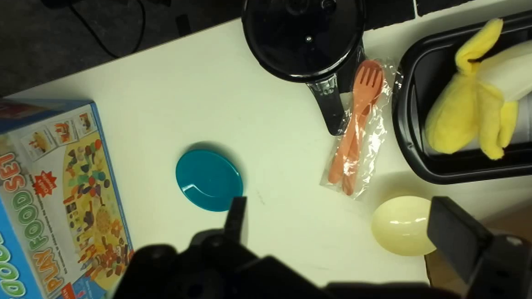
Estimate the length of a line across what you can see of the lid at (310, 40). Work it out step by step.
Physical span ~ 11.3 cm
Edges: (247, 40), (359, 40)
Apparent span = 359 - 247 = 112 px
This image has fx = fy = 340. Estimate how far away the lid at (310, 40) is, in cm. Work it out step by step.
Depth = focal length * physical span / apparent span = 340 * 11.3 / 112 = 34.3 cm
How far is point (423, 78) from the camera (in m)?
0.334
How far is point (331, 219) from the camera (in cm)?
44.5
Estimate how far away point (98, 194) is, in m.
0.483
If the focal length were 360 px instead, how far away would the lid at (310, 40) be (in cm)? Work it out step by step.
Depth = focal length * physical span / apparent span = 360 * 11.3 / 112 = 36.3 cm
